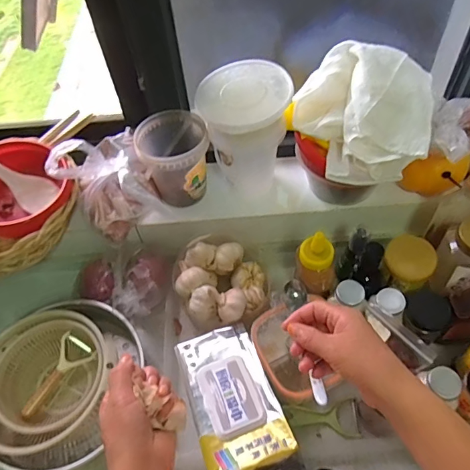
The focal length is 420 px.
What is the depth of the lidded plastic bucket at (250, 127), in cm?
69.8
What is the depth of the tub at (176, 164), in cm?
73.1
